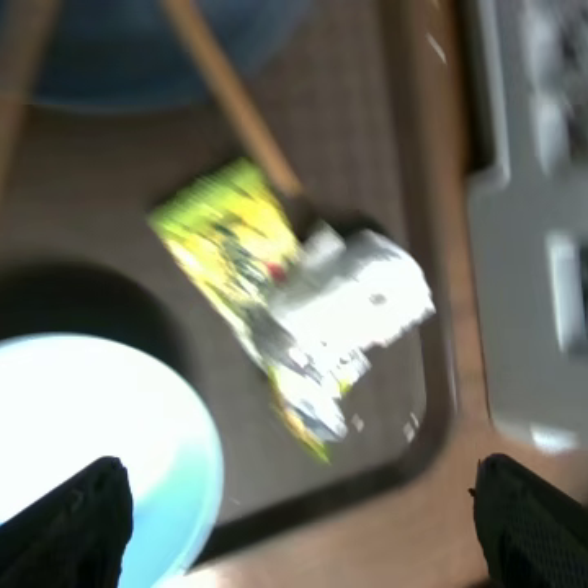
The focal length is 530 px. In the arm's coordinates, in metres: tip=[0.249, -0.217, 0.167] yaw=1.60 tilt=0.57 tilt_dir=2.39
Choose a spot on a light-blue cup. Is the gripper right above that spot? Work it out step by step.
Light-blue cup: at (53, 400)
Where the gripper would land: (163, 360)
Gap right in the picture ≈ -0.042 m
Gap up in the picture ≈ -0.022 m
Picture right, in the arm's axes = (cos(yaw), sin(yaw)) = (cos(1.60), sin(1.60)) = (-0.029, 1.000)
Picture up, in the arm's axes = (-sin(yaw), cos(yaw)) = (-1.000, -0.029)
Move = gap right × picture right + gap up × picture up = -0.042 × (-0.029, 1.000) + (-0.022) × (-1.000, -0.029) = (0.023, -0.041) m
New position = tip + move = (0.249, -0.217) + (0.023, -0.041) = (0.272, -0.258) m
Length of the move = √(0.023² + (-0.041)²) = 0.047 m
Lined up (within 0.02 m)? 0.047 ≥ 0.02, so no
